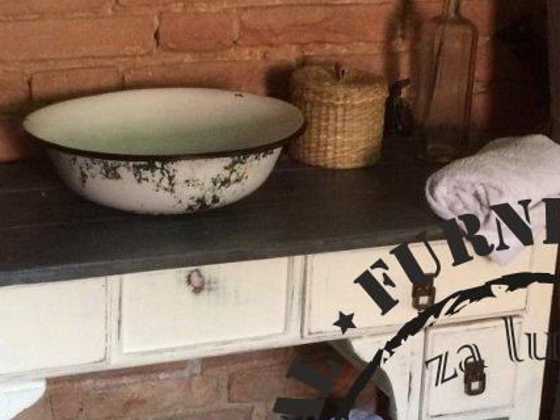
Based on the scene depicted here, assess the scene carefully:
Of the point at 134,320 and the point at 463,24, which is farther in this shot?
the point at 463,24

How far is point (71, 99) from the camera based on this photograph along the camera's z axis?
7.00 feet

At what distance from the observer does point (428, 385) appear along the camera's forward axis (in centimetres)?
207

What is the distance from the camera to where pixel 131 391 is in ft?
7.84

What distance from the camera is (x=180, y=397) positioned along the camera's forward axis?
7.96ft

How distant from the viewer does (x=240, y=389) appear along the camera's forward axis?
2467 millimetres

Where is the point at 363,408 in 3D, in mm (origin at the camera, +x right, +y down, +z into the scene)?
(160, 378, 2564)

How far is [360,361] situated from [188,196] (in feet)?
1.28

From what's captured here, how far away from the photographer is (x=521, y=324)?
2.09 metres

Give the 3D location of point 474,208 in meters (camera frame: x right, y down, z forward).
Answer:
(0.28, 0.00, 1.95)

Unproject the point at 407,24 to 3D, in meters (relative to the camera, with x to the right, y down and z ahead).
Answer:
(0.22, -0.32, 2.36)

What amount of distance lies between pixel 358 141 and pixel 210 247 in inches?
16.7

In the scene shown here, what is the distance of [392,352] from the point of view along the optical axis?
202cm

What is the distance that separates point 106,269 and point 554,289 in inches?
32.9

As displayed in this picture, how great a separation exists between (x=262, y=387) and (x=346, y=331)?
548 mm

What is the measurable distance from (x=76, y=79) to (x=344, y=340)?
0.59 m

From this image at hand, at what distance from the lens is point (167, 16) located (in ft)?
7.19

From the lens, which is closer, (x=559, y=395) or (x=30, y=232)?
(x=30, y=232)

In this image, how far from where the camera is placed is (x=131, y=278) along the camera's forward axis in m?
1.83

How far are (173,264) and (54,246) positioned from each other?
0.53 feet
